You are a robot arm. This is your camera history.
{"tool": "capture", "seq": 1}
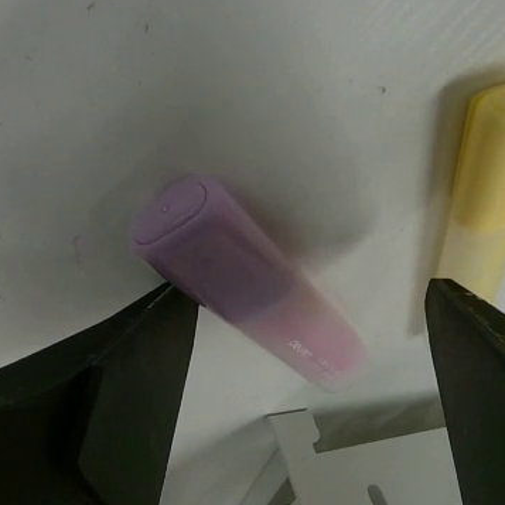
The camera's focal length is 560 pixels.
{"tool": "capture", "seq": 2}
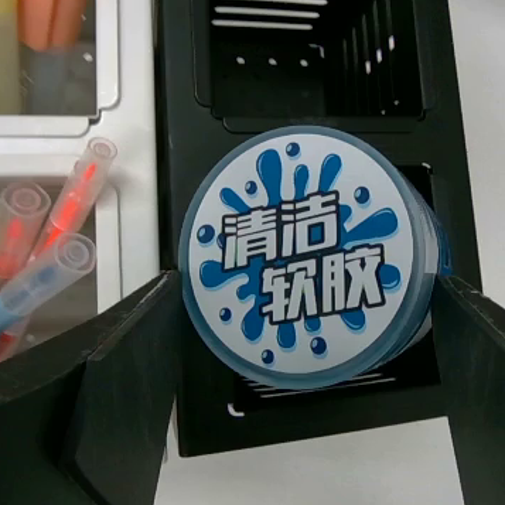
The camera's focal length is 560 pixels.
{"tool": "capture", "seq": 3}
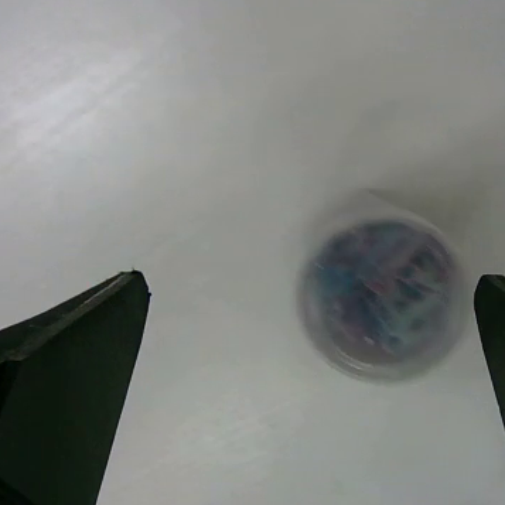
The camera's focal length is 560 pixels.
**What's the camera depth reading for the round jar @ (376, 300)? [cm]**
20.3 centimeters

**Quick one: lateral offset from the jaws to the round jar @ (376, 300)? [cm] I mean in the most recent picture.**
right: 2.5 centimeters

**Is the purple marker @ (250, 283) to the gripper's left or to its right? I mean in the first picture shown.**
left

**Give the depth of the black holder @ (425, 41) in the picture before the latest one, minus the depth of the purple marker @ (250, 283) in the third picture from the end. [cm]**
7.1 centimeters

